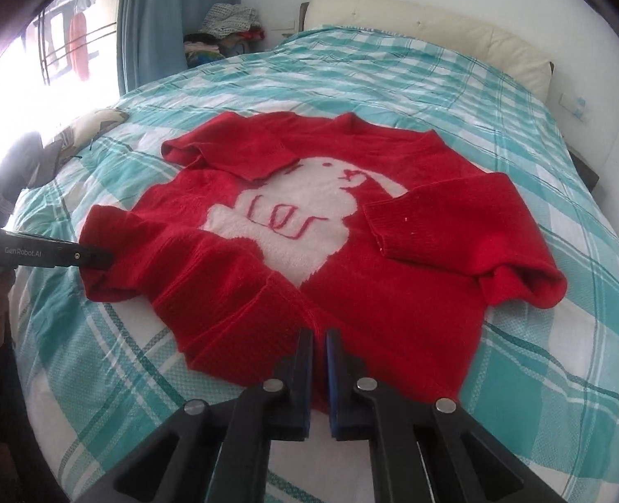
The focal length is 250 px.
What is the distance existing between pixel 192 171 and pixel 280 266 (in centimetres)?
19.9

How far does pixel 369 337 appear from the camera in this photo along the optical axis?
0.135 m

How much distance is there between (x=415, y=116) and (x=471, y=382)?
0.453 m

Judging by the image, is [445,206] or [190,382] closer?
[190,382]

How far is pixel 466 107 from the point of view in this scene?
587mm

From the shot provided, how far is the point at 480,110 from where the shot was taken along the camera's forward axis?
0.612m

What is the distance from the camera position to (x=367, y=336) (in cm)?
13.6

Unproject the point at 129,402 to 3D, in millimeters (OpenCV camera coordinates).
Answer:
(-119, 94, 110)

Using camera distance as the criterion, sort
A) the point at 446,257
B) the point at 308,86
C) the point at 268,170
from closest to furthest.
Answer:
1. the point at 446,257
2. the point at 268,170
3. the point at 308,86

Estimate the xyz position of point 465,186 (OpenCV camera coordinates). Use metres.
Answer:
(0.142, -0.063, 0.196)

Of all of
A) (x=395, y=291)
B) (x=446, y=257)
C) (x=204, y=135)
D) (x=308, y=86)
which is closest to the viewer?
(x=395, y=291)

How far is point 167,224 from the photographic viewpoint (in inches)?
7.17

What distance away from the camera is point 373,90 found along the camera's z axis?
551 mm

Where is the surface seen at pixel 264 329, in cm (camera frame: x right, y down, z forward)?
(-2.4, 4.1, 12.8)

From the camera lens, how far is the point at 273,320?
130 millimetres

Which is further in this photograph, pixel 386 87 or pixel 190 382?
pixel 386 87

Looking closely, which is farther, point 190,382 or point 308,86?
point 308,86

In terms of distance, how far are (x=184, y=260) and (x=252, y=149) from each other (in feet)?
0.645

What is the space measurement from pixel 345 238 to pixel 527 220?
16.7cm

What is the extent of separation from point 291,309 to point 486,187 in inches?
7.78

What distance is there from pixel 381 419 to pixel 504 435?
13.7 cm

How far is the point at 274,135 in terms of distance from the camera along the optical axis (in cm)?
31.8

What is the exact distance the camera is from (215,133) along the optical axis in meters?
0.310
